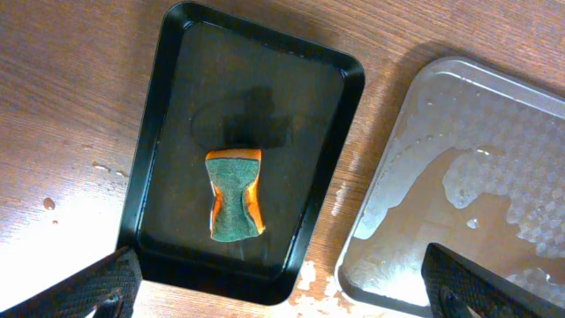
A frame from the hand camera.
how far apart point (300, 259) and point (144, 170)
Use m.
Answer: about 0.190 m
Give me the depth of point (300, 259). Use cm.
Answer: about 31.5 cm
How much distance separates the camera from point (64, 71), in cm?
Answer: about 28.2 cm
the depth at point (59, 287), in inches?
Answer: about 2.6 in
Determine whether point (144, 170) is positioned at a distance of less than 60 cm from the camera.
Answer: yes
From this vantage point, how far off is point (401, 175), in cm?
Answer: about 33.3 cm
